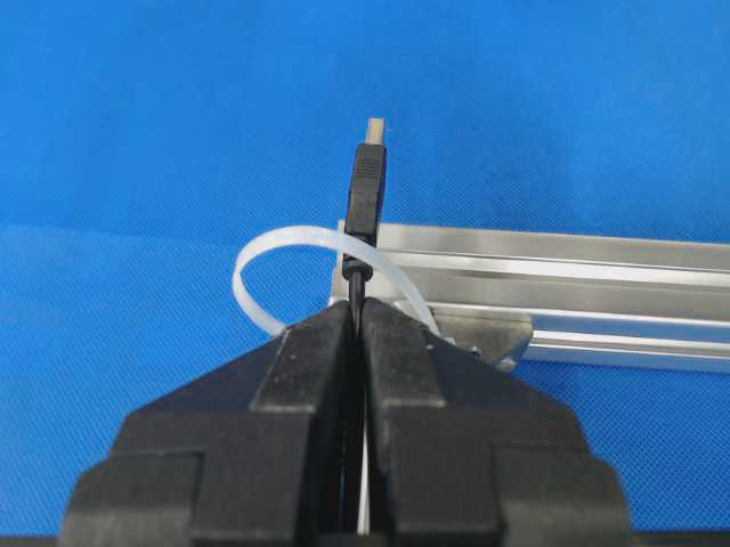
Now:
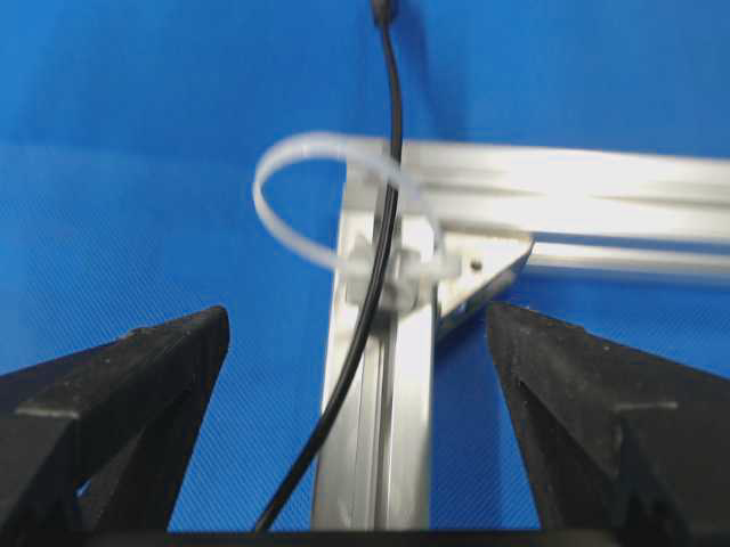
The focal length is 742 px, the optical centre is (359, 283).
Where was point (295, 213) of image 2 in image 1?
[283, 290]
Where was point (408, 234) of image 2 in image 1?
hidden
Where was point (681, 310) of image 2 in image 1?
[691, 396]
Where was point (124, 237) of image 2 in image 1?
[103, 316]
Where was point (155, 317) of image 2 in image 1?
[133, 403]
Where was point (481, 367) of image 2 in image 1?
hidden
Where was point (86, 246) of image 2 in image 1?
[62, 326]
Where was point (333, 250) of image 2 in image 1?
hidden
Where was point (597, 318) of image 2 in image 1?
[601, 405]
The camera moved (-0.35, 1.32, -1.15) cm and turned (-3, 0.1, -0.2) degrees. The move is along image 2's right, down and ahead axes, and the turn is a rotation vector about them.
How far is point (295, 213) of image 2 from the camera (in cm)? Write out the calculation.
In image 1: (283, 290)
Lens distortion: small
Corrected for the turn = (283, 290) rotated by (3, -0.1, 0.2) degrees = (282, 251)
Shift in y = 251 − 213 = 38 px
Pixels from centre = 251 − 283 = -32 px
Depth = (focal length × move down − pixels from centre × move ahead) / shift = (742 × 1.32 − (-32) × (-1.15)) / 38 = (979.44 − 36.8) / 38 = 942.64 / 38 = 24.8 cm
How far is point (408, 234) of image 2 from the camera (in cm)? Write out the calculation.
In image 1: hidden, so can't triangulate
Depth ≈ 20.4 cm
